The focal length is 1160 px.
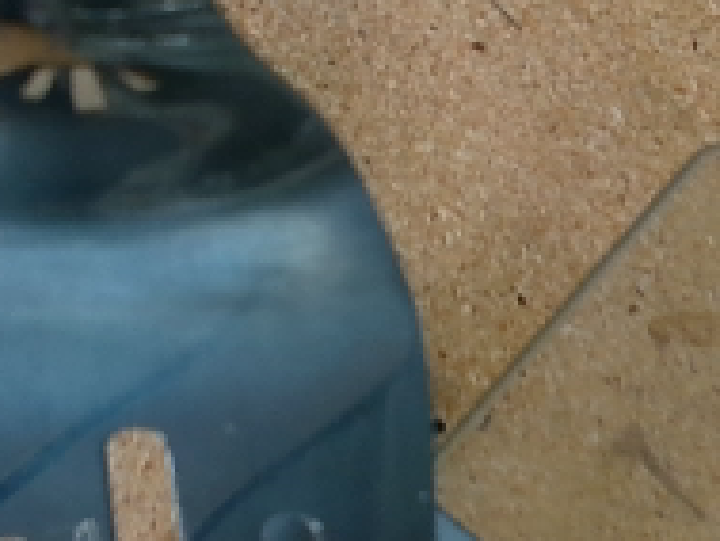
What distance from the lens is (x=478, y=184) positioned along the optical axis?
0.815ft

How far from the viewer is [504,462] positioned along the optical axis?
258 millimetres

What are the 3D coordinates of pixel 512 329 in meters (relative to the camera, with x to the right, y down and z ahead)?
(0.033, 0.013, 0.255)

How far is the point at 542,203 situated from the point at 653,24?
0.04m

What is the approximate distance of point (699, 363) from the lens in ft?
0.87

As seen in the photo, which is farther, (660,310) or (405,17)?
(660,310)

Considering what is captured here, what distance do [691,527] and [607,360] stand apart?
4.5cm

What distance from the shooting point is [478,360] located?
0.835 ft

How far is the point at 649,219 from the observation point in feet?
0.84

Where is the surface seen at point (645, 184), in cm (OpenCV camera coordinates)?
(6.1, -1.8, 25.6)

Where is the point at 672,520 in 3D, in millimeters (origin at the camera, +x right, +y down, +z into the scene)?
(70, 56, 268)

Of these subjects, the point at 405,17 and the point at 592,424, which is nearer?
the point at 405,17

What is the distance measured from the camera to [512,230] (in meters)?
0.25

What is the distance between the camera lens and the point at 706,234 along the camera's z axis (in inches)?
10.24

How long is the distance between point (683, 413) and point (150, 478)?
0.12 meters

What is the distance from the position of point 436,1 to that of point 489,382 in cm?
8.2

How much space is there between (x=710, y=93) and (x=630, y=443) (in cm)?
7.8

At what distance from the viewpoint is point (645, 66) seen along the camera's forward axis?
0.827 feet

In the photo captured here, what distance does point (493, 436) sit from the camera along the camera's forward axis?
0.26m

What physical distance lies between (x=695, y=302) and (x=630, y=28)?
61mm
